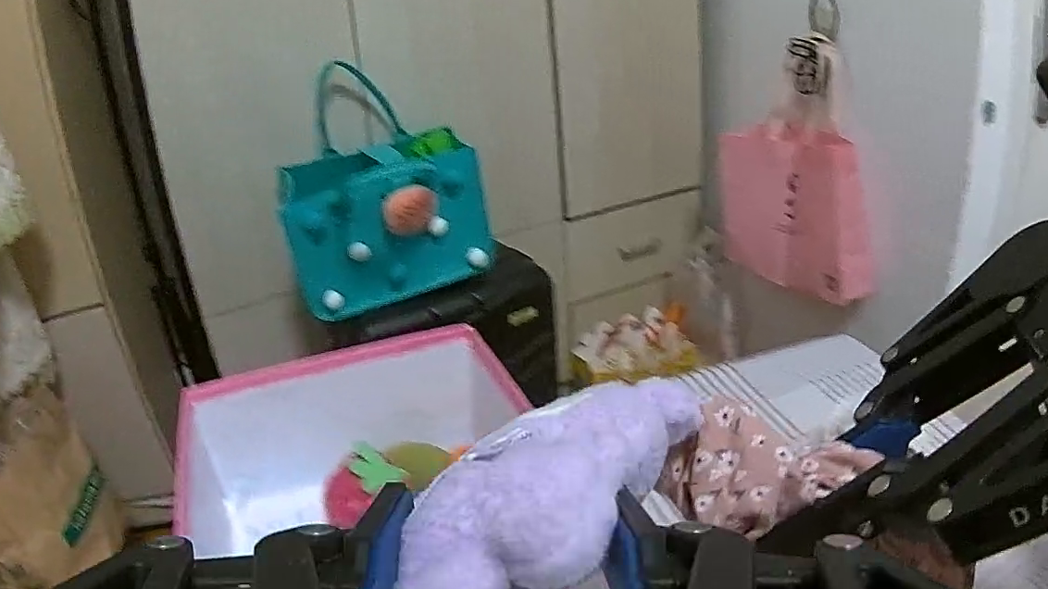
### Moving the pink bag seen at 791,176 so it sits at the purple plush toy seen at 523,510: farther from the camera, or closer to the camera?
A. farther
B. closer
B. closer

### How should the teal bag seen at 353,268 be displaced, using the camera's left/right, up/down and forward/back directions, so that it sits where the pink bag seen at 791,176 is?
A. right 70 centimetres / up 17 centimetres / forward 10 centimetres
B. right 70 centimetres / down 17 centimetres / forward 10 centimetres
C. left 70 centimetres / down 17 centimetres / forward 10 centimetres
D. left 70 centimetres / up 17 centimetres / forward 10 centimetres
A. right 70 centimetres / up 17 centimetres / forward 10 centimetres

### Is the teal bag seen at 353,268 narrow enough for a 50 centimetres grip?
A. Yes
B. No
A. Yes

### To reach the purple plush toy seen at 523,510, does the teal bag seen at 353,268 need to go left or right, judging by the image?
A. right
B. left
A. right

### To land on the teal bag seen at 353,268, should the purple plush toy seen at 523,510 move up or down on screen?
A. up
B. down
A. up

